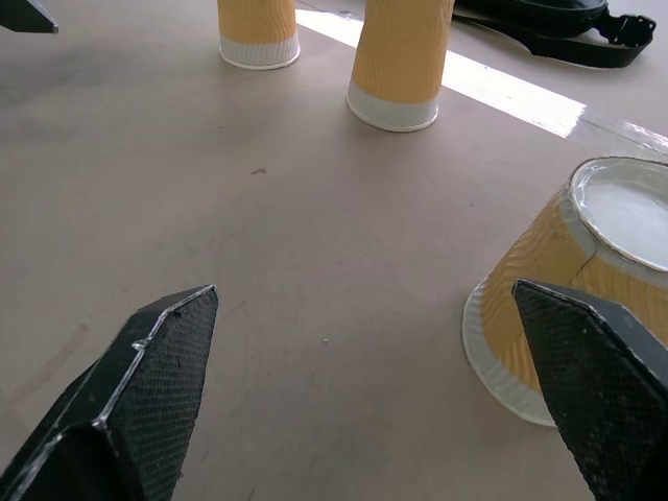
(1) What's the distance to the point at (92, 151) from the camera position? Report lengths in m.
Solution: 0.246 m
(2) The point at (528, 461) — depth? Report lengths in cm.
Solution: 14.2 cm
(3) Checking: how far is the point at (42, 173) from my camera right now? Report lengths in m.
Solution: 0.232 m
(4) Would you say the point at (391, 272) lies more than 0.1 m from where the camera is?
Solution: Yes
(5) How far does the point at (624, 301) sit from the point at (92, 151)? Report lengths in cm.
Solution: 27.2 cm
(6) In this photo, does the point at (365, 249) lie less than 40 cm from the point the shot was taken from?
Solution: Yes
